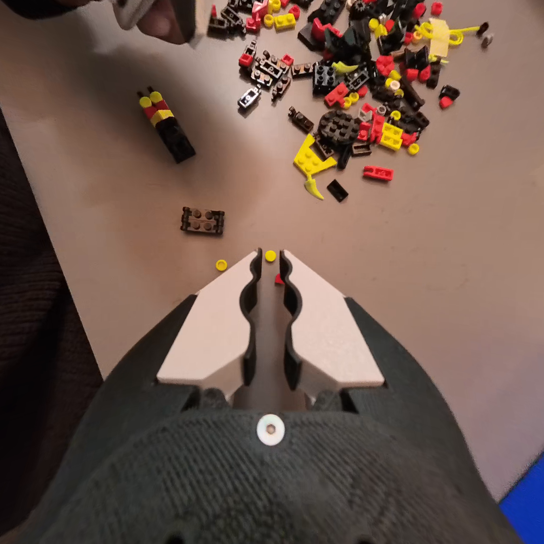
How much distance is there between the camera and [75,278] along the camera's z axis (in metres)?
0.156

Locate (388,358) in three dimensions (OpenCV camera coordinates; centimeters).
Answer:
(3.6, 2.6, 7.0)

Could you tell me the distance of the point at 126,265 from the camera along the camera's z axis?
160mm

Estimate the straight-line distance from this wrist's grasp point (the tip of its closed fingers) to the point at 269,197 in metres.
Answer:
0.047

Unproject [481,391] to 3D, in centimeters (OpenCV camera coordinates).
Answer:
(15.8, 9.0, 17.3)

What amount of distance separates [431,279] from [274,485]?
186 millimetres

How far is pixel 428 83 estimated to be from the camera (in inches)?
7.44

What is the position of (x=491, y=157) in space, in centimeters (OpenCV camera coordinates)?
(18.3, -9.6, 19.0)

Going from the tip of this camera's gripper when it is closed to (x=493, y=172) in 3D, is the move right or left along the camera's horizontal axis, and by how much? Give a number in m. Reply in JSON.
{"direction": "right", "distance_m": 0.184}

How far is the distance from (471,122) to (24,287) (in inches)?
13.66

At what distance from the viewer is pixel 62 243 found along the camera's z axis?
0.157m

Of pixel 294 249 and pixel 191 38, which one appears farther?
pixel 294 249

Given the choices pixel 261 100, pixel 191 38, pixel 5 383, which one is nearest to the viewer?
pixel 191 38

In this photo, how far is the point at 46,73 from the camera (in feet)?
0.544

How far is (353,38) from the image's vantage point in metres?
0.172

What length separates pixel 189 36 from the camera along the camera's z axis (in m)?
0.070

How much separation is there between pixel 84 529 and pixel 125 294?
0.466 feet

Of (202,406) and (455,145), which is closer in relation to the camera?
(202,406)

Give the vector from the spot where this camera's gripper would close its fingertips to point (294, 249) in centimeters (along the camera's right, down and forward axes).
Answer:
(1.7, -0.2, 1.8)

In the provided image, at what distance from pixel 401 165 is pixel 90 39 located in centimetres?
25.6

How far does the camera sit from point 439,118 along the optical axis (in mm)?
190

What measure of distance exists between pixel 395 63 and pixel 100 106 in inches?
9.29

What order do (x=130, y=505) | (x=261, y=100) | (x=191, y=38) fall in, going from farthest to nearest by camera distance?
(x=261, y=100), (x=191, y=38), (x=130, y=505)

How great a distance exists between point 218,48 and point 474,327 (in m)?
0.295

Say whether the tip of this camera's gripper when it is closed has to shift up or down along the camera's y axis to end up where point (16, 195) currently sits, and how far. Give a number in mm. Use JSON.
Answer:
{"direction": "up", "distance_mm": 33}

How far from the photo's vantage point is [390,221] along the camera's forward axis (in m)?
0.179

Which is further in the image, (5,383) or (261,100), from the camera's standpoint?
(261,100)
